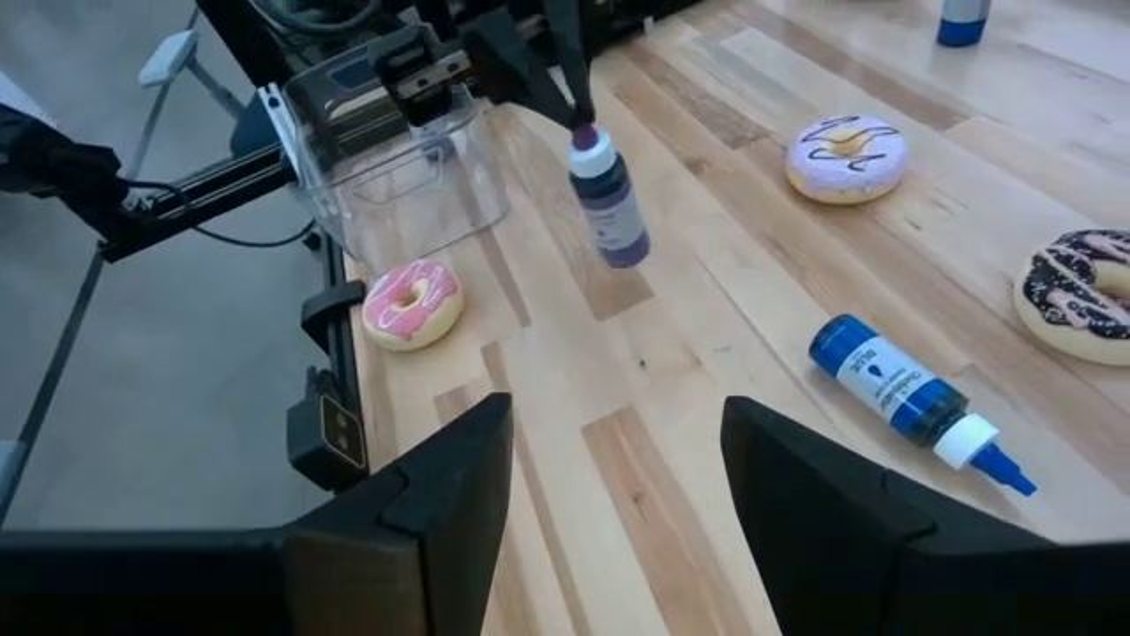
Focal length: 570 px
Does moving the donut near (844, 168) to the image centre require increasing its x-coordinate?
no

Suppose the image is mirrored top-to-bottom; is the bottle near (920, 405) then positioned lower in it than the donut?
no

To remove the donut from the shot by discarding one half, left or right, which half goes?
right

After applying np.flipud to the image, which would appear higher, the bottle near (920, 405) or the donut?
the bottle

